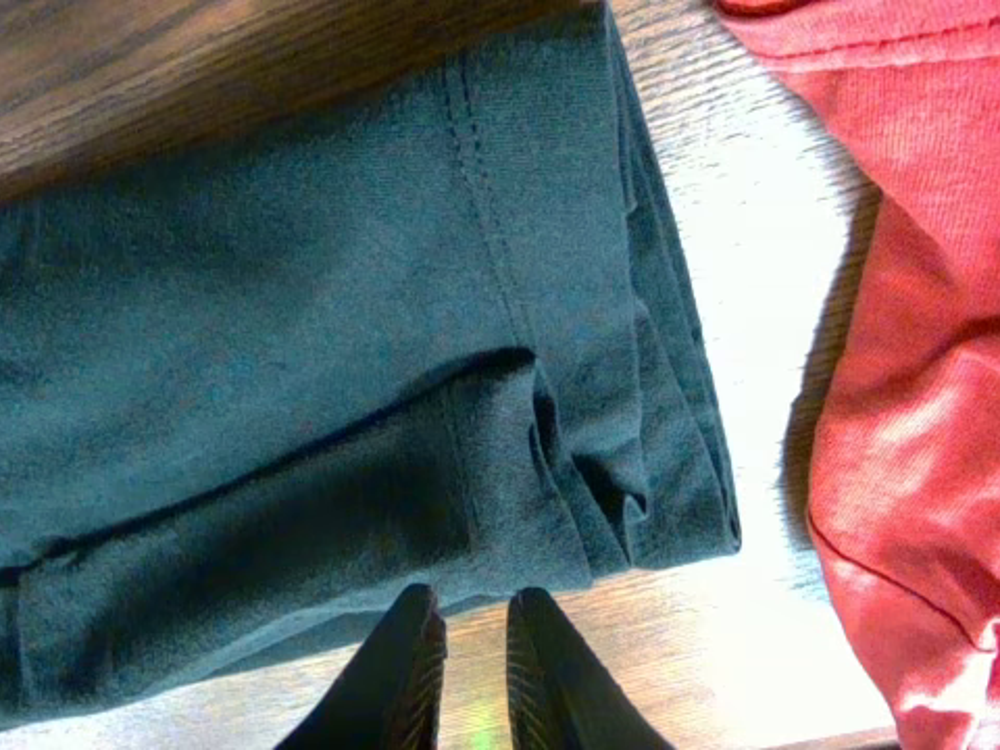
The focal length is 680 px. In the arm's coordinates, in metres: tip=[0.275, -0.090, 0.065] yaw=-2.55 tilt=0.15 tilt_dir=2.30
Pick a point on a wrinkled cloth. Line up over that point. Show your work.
Wrinkled cloth: at (292, 376)
Spot straight below the gripper: (468, 380)
Gap right in the picture: about -0.038 m
Gap up in the picture: about 0.000 m
Picture right, in the arm's axes = (cos(yaw), sin(yaw)) = (cos(-2.55), sin(-2.55)) = (-0.830, -0.558)
Picture up, in the arm's axes = (-sin(yaw), cos(yaw)) = (0.558, -0.830)
Move = gap right * picture right + gap up * picture up = -0.038 * (-0.830, -0.558) + 0.000 * (0.558, -0.830) = (0.032, 0.021) m
Target = tip + move = (0.275, -0.090) + (0.032, 0.021) = (0.307, -0.069) m
Distance to move = sqrt(0.032^2 + 0.021^2) = 0.038 m
Lined up before the move (within 0.02 m)? 0.038 >= 0.02, so no
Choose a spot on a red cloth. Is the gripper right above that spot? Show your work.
Red cloth: at (976, 509)
Spot straight below the gripper: (468, 380)
Gap right in the picture: about 0.109 m
Gap up in the picture: about -0.022 m
Picture right, in the arm's axes = (cos(yaw), sin(yaw)) = (cos(-2.55), sin(-2.55)) = (-0.830, -0.558)
Picture up, in the arm's axes = (-sin(yaw), cos(yaw)) = (0.558, -0.830)
Move = gap right * picture right + gap up * picture up = 0.109 * (-0.830, -0.558) + (-0.022) * (0.558, -0.830) = (-0.103, -0.043) m
Target = tip + move = (0.275, -0.090) + (-0.103, -0.043) = (0.172, -0.133) m
Distance to move = sqrt((-0.103)^2 + (-0.043)^2) = 0.112 m
Lined up (within 0.02 m)? 0.112 >= 0.02, so no
